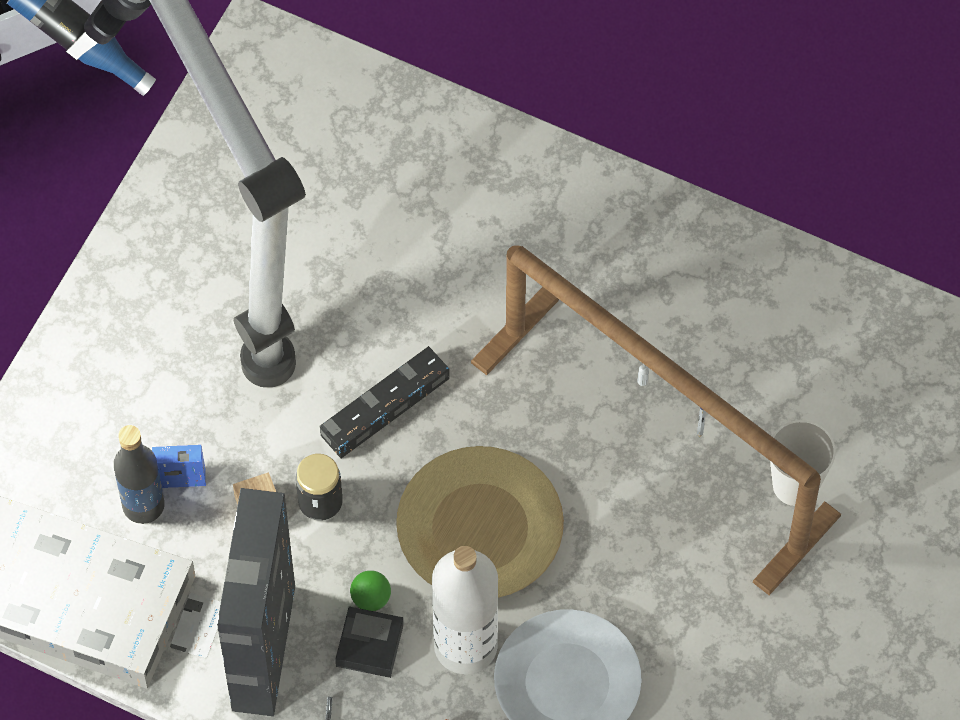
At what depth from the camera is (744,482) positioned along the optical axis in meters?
5.268

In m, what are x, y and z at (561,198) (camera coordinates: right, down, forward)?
(0.119, -0.237, 5.469)

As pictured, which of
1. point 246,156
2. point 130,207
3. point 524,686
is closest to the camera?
point 246,156

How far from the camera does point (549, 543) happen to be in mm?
5208

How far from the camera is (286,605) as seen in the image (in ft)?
16.752

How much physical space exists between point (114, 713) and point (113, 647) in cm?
89.7

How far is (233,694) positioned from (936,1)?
2175 millimetres

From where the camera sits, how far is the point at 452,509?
5.246 m

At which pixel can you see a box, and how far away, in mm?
(256,602), 4842 mm

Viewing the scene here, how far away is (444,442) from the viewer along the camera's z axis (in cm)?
529.6

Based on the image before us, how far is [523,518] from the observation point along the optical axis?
5.240 meters

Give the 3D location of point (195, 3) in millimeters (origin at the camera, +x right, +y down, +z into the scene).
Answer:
(-500, -627, 6560)

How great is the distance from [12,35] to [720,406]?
1.763 m

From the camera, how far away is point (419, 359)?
5.314 meters

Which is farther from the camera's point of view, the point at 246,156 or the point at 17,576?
the point at 17,576

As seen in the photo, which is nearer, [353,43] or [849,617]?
[849,617]

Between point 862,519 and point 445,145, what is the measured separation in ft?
2.763

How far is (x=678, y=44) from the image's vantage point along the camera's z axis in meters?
6.523
